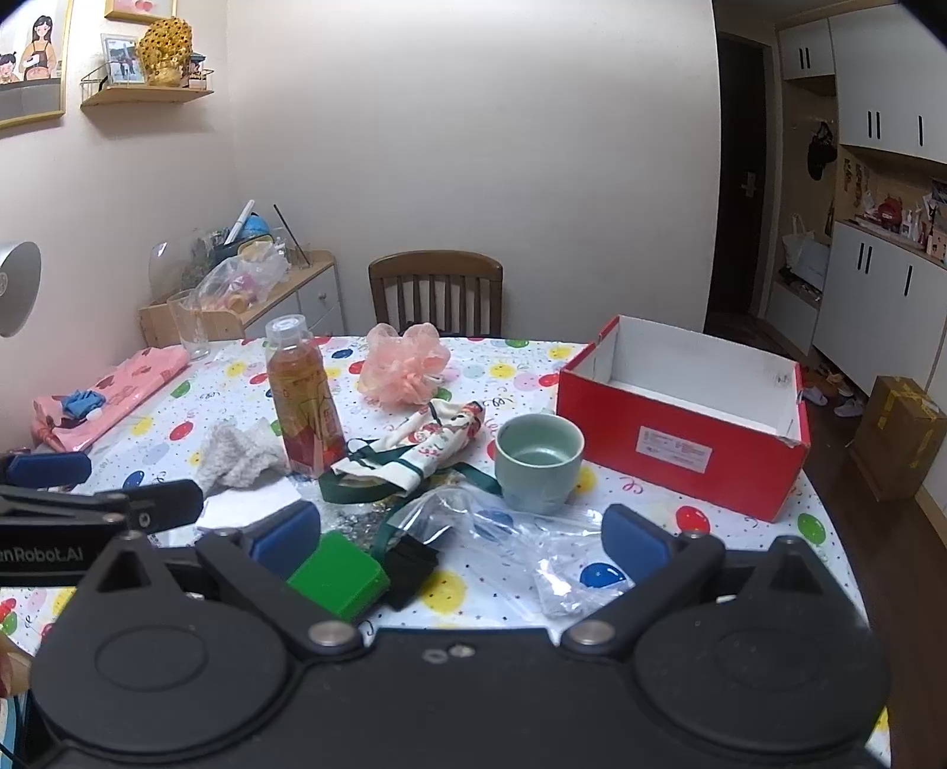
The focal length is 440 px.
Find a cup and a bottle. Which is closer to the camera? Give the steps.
Cup: pixel (537, 471), depth ≈ 38.6 cm
Bottle: pixel (313, 439), depth ≈ 46.6 cm
Compare the depths: 38.6 < 46.6
Closer: cup
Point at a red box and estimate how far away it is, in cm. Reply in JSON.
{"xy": [705, 417], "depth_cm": 37.6}
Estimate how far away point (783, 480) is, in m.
0.348
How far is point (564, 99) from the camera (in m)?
1.062
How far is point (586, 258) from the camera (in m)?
1.319
